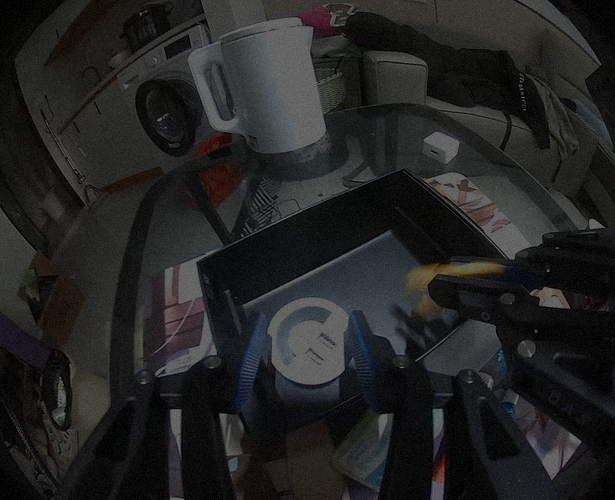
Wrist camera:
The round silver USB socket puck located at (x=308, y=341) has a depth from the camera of 15.7 cm.
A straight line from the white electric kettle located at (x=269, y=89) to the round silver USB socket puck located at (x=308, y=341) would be 33.1 cm long.
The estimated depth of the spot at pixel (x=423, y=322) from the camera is 16.3 cm.
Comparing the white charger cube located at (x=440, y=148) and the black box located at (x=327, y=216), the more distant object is the white charger cube.
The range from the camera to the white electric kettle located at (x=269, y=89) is 28.0 cm.
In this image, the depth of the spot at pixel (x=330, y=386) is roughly 14.7 cm.
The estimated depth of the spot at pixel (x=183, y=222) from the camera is 30.9 cm.
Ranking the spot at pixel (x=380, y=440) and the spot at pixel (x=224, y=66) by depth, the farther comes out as the spot at pixel (x=224, y=66).
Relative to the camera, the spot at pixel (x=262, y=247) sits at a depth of 16.4 cm.
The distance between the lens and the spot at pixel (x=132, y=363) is 18.4 cm.
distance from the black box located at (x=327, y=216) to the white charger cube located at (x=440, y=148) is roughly 24.1 cm
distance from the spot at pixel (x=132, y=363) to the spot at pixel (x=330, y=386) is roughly 21.1 cm
